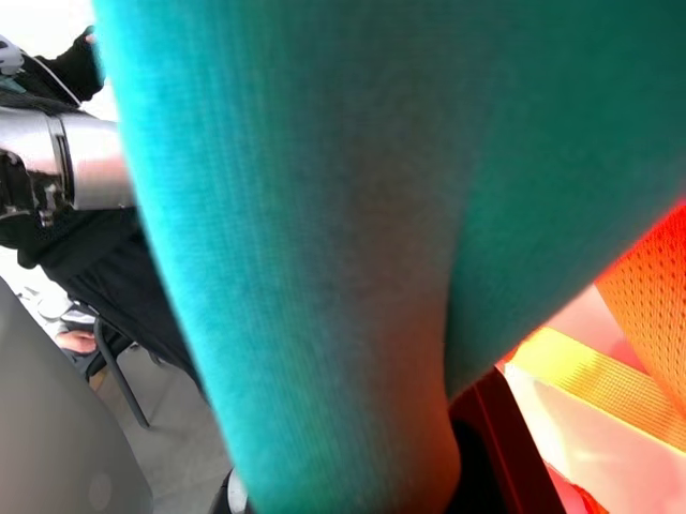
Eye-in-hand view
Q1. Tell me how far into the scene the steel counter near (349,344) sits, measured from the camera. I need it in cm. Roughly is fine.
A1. Can't see any steel counter

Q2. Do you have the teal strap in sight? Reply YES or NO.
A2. YES

